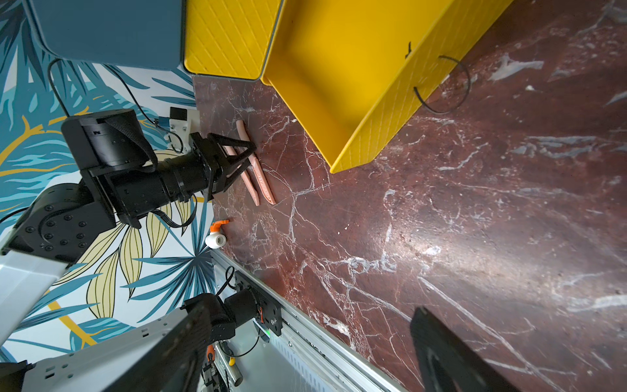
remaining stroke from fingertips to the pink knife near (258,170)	312mm
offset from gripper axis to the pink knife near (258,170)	94mm to the left / 58mm down
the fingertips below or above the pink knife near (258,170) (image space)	below
